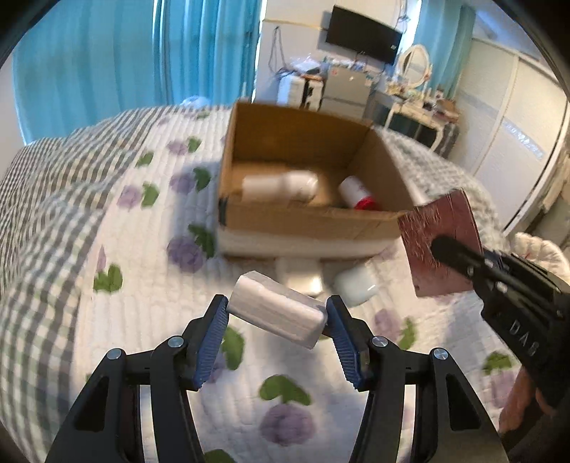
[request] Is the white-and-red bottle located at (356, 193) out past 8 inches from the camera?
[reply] Yep.
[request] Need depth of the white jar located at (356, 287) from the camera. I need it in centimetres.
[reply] ~25.3 centimetres.
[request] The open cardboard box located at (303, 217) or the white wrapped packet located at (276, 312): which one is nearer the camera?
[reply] The white wrapped packet.
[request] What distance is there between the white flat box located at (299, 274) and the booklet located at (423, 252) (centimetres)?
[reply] ~13.6 centimetres.
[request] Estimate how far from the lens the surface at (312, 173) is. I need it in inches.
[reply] ~13.5 inches.
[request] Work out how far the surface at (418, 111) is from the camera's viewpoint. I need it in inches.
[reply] ~53.8 inches.
